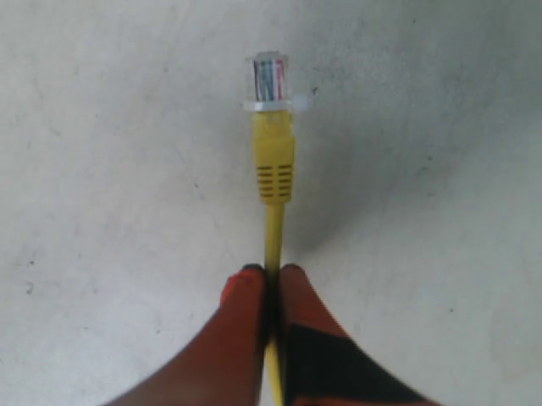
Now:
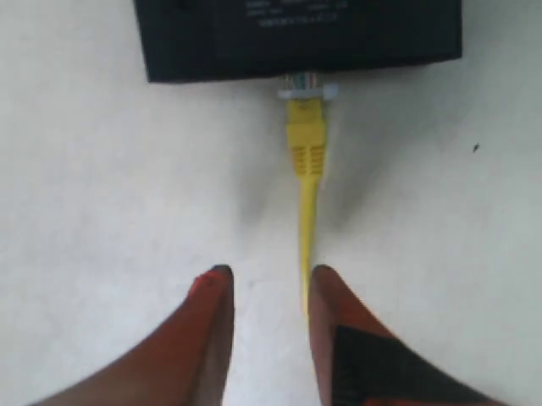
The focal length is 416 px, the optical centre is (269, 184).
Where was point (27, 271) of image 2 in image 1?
[25, 23]
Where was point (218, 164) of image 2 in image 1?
out of view
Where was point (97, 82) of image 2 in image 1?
out of view
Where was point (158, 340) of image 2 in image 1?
on the gripper
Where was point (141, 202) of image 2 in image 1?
out of view
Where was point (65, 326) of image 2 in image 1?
[53, 94]
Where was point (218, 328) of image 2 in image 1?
on the gripper
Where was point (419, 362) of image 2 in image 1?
on the gripper
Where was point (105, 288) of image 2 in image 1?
[107, 55]
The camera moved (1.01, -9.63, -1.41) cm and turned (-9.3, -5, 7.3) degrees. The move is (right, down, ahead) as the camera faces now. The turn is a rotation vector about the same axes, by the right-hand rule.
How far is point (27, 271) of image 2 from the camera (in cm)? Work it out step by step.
Same point in image 1: (25, 23)
Lens distortion: small
Without the rotation = (25, 23) rotated by (9.3, 5, -7.3) degrees = (33, -18)
Disparity in y = -18 - 271 = -289 px
Pixels from centre = -18 - 184 = -202 px
Depth = (focal length · move down - pixels from centre · move ahead) / disparity = (416 · (-9.63) - (-202) · (-1.41)) / (-289) = (-4006.08 - 284.82) / (-289) = -4290.9 / (-289) = 14.8 cm
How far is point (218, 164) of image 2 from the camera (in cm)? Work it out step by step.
Same point in image 1: out of view, so can't triangulate
Depth by eye ≈ 13.9 cm
